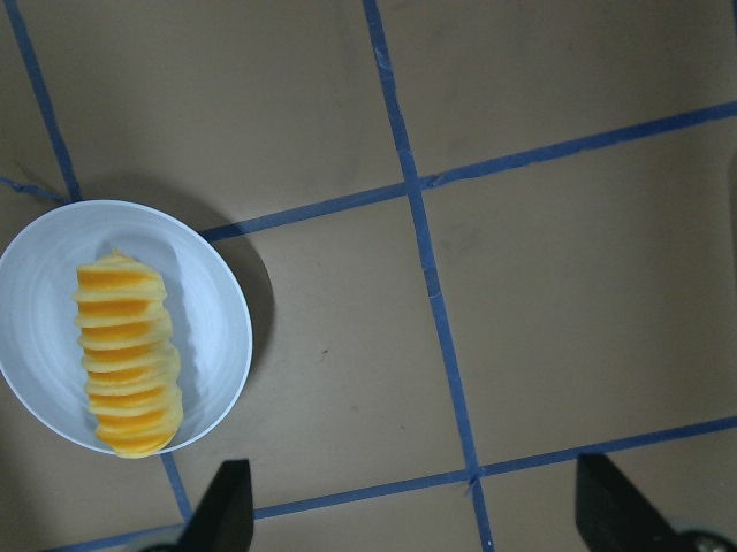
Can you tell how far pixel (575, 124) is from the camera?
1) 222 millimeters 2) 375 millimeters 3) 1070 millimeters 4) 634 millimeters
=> 2
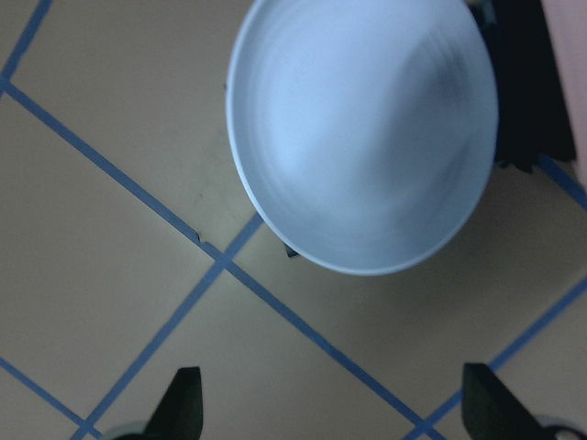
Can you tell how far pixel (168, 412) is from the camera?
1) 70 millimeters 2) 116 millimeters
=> 2
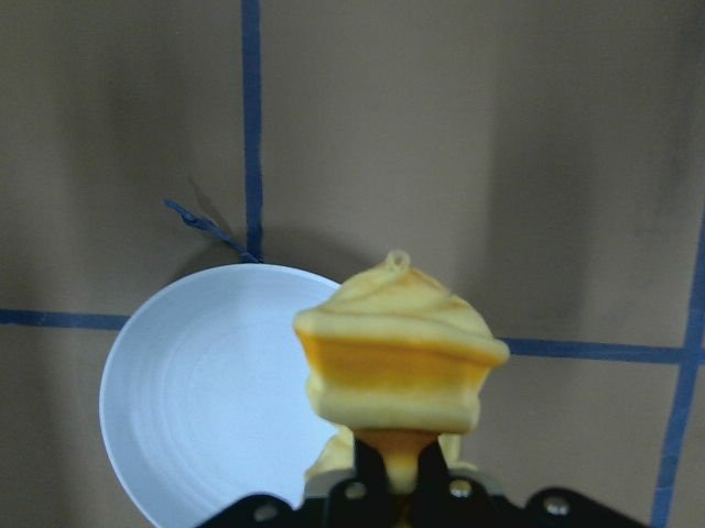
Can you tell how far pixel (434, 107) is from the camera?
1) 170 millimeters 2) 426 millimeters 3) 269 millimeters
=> 3
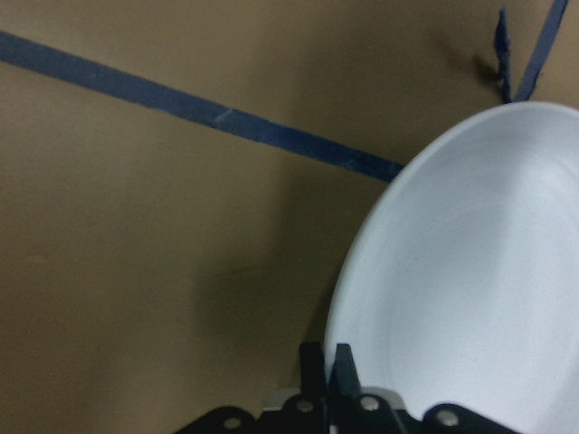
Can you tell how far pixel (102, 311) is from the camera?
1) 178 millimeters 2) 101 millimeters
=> 1
